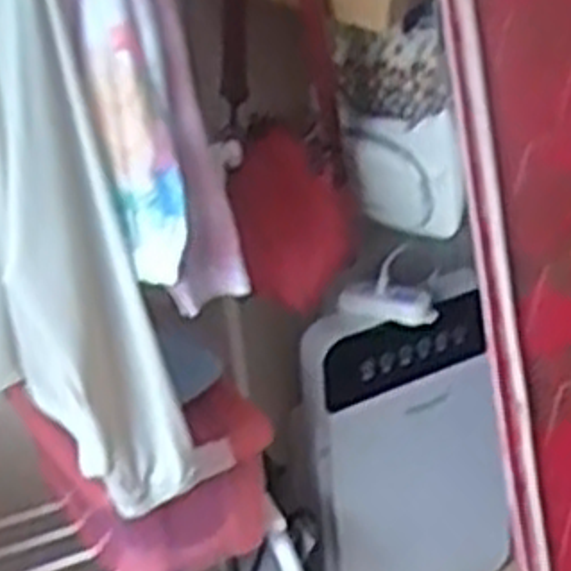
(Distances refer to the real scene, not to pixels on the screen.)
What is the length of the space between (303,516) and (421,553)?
25.2 cm

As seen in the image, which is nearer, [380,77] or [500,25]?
[500,25]

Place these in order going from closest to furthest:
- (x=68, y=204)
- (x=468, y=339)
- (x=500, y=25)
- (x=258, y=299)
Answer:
1. (x=68, y=204)
2. (x=500, y=25)
3. (x=258, y=299)
4. (x=468, y=339)

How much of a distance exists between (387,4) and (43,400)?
0.61 meters

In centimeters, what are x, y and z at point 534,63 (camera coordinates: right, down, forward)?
(28.4, -25.4, 134.5)

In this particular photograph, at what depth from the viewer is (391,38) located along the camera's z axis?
1469 millimetres

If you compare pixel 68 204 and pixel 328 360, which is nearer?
pixel 68 204

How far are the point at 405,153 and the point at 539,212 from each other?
177 mm

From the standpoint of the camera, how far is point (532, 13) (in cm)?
132.8

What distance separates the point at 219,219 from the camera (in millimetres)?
1155

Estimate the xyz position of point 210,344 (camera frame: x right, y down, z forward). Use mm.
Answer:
(-90, 71, 1413)

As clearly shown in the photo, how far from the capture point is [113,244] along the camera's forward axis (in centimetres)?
113.1

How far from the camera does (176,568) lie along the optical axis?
1.43 meters

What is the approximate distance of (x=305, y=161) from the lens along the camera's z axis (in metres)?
1.44

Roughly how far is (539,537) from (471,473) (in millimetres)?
360

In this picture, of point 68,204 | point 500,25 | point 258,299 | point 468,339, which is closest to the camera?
point 68,204

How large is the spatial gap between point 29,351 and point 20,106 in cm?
31.8

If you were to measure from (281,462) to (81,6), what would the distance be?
2.898 ft

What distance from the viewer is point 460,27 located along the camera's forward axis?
52.14 inches

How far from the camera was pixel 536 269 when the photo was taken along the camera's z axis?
139.5 cm

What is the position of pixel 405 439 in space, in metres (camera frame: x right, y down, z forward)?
(0.176, 0.226, 1.730)

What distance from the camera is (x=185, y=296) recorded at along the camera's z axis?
1.17 meters
